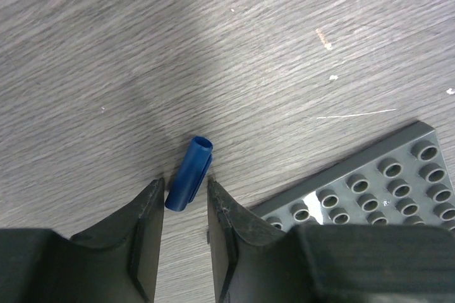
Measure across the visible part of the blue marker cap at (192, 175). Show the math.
Actual size ≈ 1.4 cm
Edge pixels: (179, 169), (202, 180)
Size in the image = √((202 - 179)² + (180 - 169)²) = 25 px
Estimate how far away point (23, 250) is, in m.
0.033
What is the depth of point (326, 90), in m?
0.123
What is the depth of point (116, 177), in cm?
14.8
